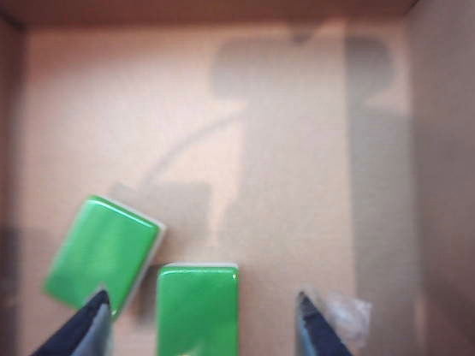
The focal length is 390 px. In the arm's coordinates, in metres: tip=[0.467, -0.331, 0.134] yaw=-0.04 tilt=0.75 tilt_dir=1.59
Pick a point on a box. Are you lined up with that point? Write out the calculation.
Box: pixel (300, 159)
Going straight down, the gripper lands at: (223, 284)
Error right in the picture ~ 0.034 m
Error up in the picture ~ 0.055 m
Picture right, in the arm's axes = (cos(yaw), sin(yaw)) = (cos(-0.04), sin(-0.04)) = (0.999, -0.040)
Picture up, in the arm's axes = (-sin(yaw), cos(yaw)) = (0.040, 0.999)
Move = error right * picture right + error up * picture up = 0.034 * (0.999, -0.040) + 0.055 * (0.040, 0.999) = (0.036, 0.054) m
Target = tip + move = (0.467, -0.331) + (0.036, 0.054) = (0.503, -0.277) m
Length of the move = sqrt(0.036**2 + 0.054**2) = 0.065 m
Lined up (within 0.02 m)? 0.065 >= 0.02, so no
